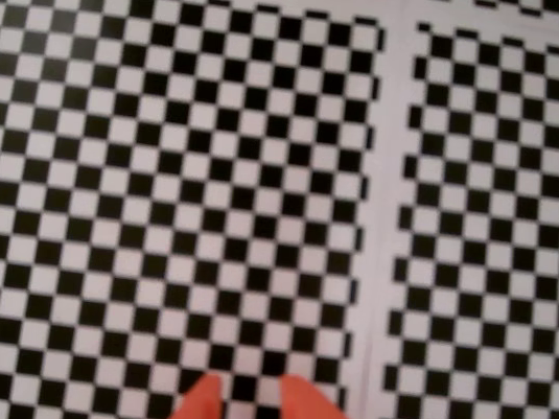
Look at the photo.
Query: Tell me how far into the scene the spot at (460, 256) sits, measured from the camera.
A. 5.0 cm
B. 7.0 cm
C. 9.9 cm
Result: C.
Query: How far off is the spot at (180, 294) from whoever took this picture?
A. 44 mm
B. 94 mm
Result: B.
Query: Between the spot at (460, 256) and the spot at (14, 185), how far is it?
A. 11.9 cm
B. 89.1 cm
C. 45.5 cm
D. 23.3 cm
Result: A.
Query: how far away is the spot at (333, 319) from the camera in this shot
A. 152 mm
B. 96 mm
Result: B.
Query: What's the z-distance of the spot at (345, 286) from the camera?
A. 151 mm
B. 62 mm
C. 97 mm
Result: C.
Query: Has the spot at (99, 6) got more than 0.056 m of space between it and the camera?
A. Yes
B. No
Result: A.
